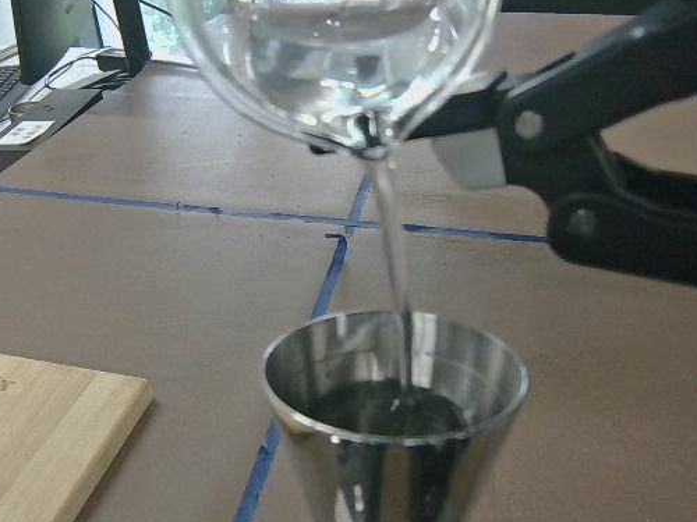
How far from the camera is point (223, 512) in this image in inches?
14.11

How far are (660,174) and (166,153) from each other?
2.158ft

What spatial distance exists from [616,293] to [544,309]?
0.07 metres

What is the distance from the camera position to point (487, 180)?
163 mm

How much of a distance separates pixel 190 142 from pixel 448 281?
1.279 ft

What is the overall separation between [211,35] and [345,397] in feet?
0.26

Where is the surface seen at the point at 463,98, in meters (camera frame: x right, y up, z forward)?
(0.028, 0.040, 0.159)

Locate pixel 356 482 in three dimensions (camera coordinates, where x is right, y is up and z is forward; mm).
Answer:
(1, -35, 105)

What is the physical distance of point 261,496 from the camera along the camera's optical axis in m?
0.37

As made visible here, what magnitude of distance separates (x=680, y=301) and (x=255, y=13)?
0.47m

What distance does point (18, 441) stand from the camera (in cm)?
37.6

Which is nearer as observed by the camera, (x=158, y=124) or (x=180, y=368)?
(x=180, y=368)

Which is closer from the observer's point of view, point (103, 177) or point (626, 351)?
point (626, 351)

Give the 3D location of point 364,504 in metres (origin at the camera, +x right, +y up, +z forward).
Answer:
(0.003, -0.040, 0.107)

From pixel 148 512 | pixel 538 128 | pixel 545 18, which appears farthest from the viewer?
pixel 545 18

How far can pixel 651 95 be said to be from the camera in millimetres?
130

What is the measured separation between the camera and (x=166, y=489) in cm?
37.0

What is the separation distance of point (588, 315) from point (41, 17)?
788 millimetres

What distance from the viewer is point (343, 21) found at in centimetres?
11.2

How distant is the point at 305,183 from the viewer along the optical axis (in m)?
0.67

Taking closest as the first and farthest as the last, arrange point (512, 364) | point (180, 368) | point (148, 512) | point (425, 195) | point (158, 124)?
point (512, 364) < point (148, 512) < point (180, 368) < point (425, 195) < point (158, 124)

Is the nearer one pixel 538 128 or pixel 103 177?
pixel 538 128

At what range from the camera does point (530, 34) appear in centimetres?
110.8
